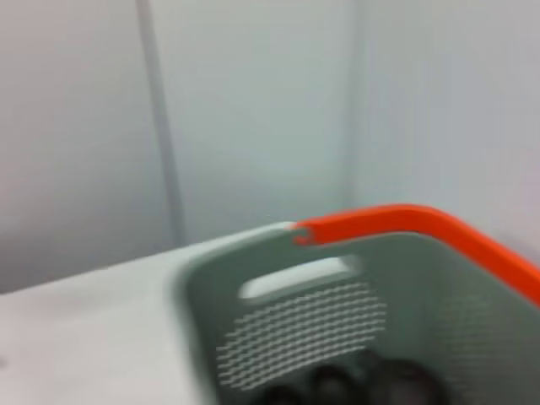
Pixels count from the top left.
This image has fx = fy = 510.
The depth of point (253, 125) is 76.7 centimetres.
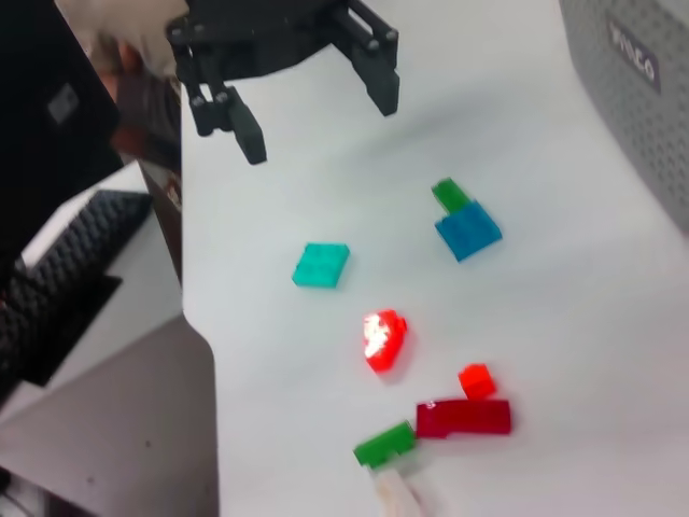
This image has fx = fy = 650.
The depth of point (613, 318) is 34.1 centimetres.
